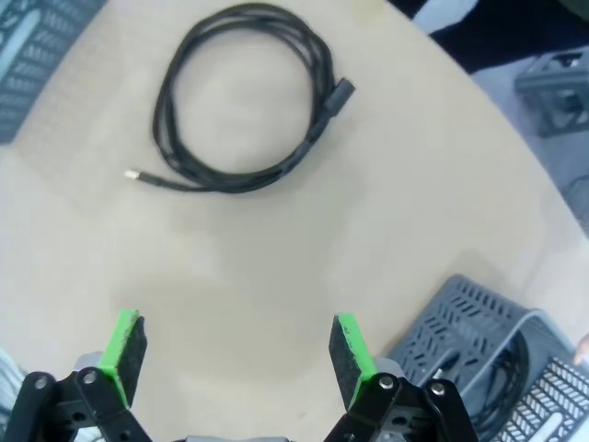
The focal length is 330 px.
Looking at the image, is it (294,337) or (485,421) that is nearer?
(294,337)

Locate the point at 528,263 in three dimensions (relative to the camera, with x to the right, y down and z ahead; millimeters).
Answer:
(292, 42, 345)

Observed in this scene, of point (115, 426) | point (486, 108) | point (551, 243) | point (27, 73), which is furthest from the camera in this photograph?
point (551, 243)

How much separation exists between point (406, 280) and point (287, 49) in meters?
0.255

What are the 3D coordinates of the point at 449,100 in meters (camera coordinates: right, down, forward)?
(0.157, -0.131, 0.298)

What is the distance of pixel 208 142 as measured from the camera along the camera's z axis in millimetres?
288

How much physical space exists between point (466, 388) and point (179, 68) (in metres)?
0.363

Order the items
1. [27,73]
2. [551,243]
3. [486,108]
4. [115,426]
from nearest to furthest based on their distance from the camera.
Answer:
[115,426] < [27,73] < [486,108] < [551,243]

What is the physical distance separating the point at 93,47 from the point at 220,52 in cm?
13.5

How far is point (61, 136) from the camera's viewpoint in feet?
0.884

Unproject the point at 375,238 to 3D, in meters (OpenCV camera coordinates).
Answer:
(0.078, 0.008, 0.320)

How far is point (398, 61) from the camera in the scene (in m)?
0.287

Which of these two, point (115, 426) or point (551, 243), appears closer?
point (115, 426)

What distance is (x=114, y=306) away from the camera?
308mm

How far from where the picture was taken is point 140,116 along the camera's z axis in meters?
0.276

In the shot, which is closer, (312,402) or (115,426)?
(115,426)

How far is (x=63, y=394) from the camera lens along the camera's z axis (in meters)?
0.074

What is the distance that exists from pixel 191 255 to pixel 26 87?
0.240 metres

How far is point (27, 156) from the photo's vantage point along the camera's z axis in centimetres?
26.8

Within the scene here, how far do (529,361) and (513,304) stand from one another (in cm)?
17.2

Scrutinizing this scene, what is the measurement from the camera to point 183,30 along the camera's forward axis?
26.3 cm

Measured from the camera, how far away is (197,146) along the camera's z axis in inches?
11.32

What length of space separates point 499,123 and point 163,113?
34.3 cm
